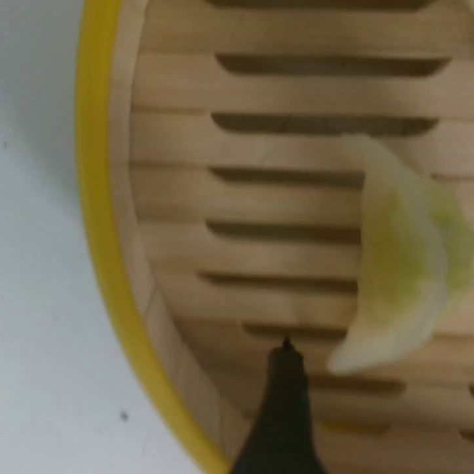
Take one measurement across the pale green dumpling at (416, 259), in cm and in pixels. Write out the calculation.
True span: about 2.8 cm
Edges: (360, 255), (473, 264)
Span in pixels = sqrt((473 - 360)^2 + (264 - 255)^2) = 113 px
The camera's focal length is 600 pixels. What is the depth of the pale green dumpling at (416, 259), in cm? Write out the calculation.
Depth = focal length * true span / span in pixels = 600 * 2.8 / 113 = 14.9 cm
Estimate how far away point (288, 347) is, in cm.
15.5
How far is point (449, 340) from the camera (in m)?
0.156
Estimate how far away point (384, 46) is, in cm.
13.9
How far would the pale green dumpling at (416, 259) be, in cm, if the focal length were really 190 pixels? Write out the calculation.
Depth = focal length * true span / span in pixels = 190 * 2.8 / 113 = 4.7 cm
